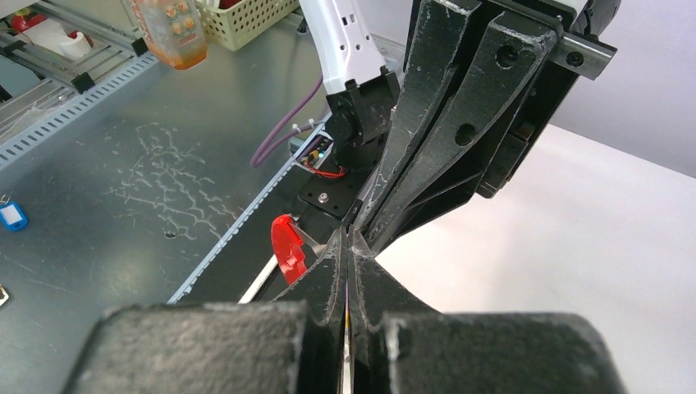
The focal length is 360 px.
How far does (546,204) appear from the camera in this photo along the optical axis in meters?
0.505

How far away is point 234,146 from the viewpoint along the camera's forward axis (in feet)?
1.747

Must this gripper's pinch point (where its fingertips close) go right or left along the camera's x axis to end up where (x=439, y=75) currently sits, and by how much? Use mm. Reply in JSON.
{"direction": "right", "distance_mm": 37}

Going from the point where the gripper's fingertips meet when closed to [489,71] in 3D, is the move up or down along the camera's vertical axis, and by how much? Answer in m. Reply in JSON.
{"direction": "up", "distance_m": 0.063}

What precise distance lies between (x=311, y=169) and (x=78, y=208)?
0.310m

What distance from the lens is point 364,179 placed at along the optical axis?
0.502m

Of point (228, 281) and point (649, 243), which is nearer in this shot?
point (228, 281)

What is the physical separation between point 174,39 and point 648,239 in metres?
0.766

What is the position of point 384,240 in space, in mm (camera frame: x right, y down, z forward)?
(16, 21, 173)

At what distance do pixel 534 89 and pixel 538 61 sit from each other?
0.123 feet

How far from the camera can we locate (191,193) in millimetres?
482

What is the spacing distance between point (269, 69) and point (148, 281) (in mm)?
408

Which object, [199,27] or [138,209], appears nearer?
[138,209]

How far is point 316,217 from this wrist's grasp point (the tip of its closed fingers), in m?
0.327

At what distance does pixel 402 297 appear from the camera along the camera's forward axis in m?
0.080

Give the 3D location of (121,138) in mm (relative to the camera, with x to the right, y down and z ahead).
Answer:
(-347, -89, 530)

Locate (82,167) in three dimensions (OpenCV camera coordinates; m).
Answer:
(-0.381, -0.042, 0.497)

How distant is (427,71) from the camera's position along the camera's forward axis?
14.3cm

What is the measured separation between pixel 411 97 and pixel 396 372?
13.6 centimetres

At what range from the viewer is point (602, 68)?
0.408 feet

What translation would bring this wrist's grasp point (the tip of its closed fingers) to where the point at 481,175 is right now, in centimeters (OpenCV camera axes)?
(6.8, -2.8, 3.1)

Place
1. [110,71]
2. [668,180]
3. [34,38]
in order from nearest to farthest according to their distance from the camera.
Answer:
[668,180], [110,71], [34,38]

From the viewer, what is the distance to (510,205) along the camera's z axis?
0.502 m

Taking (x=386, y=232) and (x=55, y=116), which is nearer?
(x=386, y=232)

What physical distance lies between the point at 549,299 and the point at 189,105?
594mm

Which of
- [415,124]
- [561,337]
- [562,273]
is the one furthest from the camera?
[562,273]

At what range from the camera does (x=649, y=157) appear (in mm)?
619
